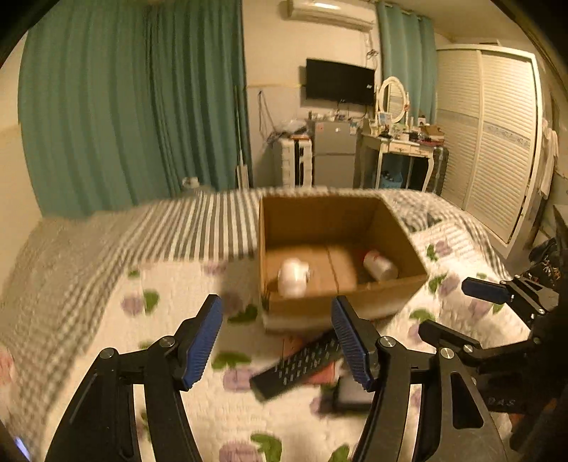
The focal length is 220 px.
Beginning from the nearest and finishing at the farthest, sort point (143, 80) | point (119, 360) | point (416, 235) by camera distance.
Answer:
point (119, 360) < point (416, 235) < point (143, 80)

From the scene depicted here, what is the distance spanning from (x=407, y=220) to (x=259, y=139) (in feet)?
6.176

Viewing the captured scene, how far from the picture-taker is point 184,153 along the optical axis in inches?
77.76

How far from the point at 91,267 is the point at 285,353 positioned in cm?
39.8

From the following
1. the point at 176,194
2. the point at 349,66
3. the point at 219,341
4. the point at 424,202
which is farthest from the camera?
the point at 176,194

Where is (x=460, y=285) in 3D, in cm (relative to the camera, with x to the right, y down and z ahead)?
(32.1, 7.2, 27.2)

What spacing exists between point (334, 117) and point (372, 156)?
582 millimetres

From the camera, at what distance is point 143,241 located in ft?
1.340

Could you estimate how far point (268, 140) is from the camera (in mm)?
1991

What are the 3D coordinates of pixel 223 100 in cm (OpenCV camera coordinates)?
(-50.2, -138.1, 175.1)

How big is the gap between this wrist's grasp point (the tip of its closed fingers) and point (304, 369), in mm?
160

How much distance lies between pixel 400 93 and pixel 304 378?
2.627m

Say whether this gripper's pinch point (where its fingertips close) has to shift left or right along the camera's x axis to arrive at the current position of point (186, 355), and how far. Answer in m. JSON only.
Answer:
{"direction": "left", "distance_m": 0.033}

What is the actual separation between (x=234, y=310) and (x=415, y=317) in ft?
0.953

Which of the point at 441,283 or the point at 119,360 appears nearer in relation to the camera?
the point at 119,360

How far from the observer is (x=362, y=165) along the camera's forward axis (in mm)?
2075

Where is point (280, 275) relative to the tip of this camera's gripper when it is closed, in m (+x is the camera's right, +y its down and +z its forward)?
(0.007, 0.012, 0.189)

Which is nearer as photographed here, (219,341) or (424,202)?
(219,341)

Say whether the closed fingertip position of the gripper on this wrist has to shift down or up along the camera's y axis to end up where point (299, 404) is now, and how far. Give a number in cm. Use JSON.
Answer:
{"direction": "down", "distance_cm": 16.0}

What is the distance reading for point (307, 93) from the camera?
1710 millimetres

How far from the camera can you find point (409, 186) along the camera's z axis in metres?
2.253

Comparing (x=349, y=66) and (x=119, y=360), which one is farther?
(x=349, y=66)

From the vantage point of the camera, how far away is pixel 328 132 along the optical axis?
64.61 inches

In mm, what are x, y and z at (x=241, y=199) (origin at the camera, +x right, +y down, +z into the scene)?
(-87, -112, 551)

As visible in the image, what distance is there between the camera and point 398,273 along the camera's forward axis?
30.4 cm

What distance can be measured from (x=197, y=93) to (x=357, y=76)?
5.223ft

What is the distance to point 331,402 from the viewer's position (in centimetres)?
21.2
